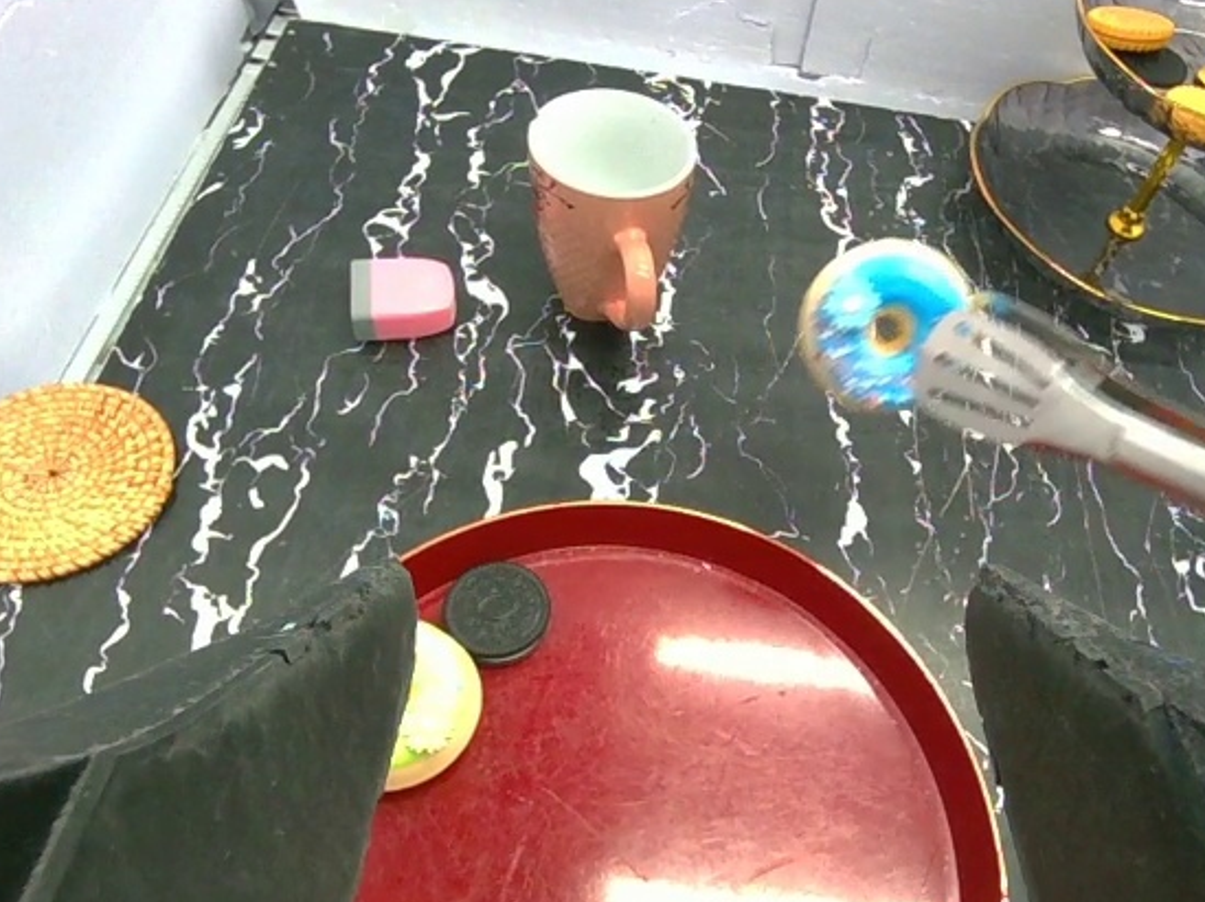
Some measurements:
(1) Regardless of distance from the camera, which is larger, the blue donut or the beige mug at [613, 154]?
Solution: The beige mug
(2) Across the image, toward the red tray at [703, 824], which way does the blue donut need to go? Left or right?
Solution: Left
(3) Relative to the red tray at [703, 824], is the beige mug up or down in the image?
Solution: Up
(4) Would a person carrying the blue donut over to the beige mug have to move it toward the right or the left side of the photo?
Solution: Left
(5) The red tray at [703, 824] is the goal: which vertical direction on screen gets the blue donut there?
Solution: Down
